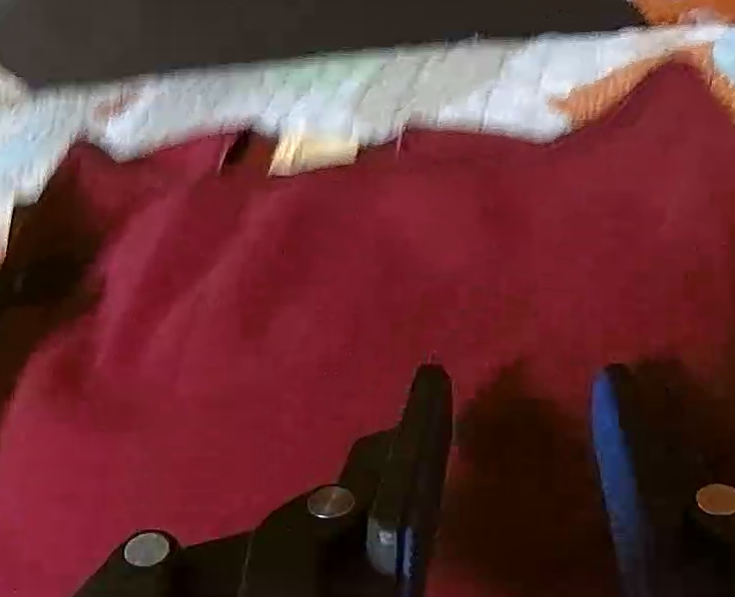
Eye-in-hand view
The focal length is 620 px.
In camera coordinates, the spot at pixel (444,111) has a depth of 259 mm.
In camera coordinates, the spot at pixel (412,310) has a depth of 180 mm.
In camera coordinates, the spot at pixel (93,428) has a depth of 200 mm.
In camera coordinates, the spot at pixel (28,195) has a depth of 387 mm.
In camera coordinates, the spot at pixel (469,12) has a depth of 292 mm.
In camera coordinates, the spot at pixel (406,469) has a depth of 91 mm.
